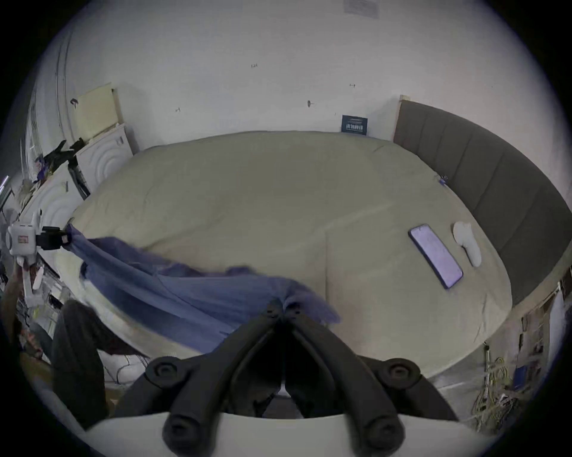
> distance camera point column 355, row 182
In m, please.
Roughly 0.463m
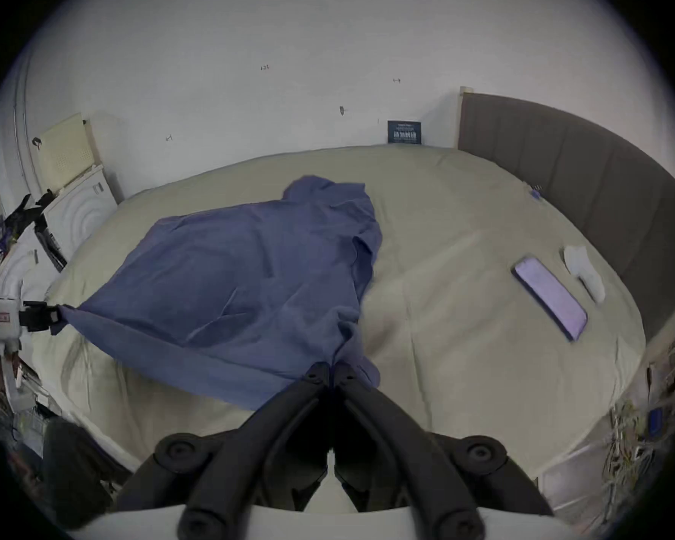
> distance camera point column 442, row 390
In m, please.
Roughly 0.179m
